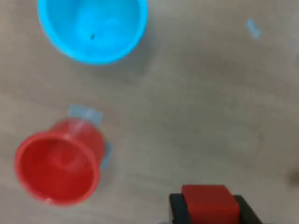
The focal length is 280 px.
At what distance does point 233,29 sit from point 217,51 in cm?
2.9

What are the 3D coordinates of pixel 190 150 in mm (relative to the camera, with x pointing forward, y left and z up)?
(379, -56, -49)

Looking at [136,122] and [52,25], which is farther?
[136,122]

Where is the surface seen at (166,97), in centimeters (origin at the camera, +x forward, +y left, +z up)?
(35.9, -2.1, 1.9)

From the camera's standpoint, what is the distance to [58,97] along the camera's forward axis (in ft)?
1.211

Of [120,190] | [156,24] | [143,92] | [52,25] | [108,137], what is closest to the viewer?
[52,25]

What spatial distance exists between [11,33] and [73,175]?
0.195m

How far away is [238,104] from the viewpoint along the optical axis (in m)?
0.355

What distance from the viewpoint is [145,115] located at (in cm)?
36.8

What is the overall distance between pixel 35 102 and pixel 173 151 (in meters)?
0.191

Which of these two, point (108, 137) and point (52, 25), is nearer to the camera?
point (52, 25)

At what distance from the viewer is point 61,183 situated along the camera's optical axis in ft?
1.198

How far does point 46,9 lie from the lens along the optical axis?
0.267 meters

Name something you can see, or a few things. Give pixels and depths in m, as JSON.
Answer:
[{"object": "red cup", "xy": [56, 162], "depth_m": 0.392}, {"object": "blue cup", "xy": [93, 27], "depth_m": 0.332}]

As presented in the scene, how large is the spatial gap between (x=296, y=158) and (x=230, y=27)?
190mm

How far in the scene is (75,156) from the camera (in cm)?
38.9

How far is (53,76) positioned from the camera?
0.361m

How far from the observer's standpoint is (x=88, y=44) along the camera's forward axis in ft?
1.095
